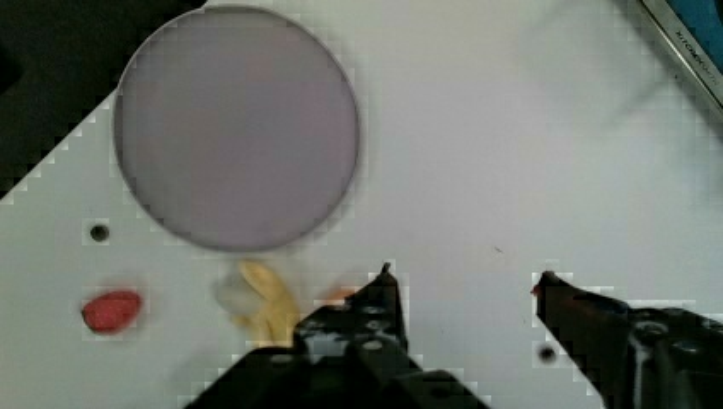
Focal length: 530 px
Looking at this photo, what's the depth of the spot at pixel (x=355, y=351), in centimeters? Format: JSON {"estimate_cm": 10.7}
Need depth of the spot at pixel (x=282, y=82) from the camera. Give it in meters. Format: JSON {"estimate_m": 0.531}
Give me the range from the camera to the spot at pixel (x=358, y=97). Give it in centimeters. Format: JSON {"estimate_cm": 54.9}
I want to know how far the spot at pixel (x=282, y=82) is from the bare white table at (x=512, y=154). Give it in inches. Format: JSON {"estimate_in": 9.8}
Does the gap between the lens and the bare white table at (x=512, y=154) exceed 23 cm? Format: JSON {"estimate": true}
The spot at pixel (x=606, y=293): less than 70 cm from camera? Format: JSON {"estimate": true}
